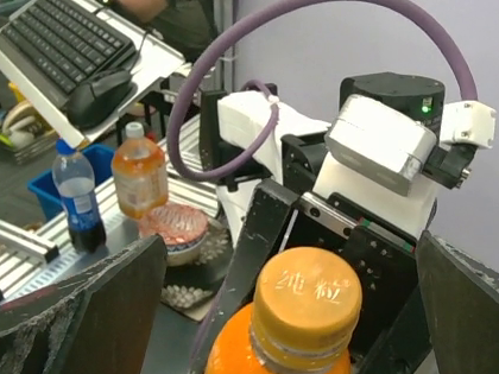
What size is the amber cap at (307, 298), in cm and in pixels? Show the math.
Real size ≈ 4.5 cm
Opposite edges: (296, 368), (316, 248)
Size in pixels = √((316 - 296)² + (368 - 248)²) = 122 px
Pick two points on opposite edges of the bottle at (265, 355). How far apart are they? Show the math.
Real size ≈ 5.9 cm
Opposite edges: (213, 348), (350, 367)
Size in pixels = √((350 - 213)² + (367 - 348)²) = 138 px
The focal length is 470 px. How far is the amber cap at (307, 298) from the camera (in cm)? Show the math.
Distance = focal length × real size / size in pixels = 470 × 4.5 / 122 = 17.3 cm
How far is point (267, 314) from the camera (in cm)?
16.4
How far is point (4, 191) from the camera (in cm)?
210.1
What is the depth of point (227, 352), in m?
0.19
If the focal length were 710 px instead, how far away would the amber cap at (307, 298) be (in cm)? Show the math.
Distance = focal length × real size / size in pixels = 710 × 4.5 / 122 = 26.2 cm
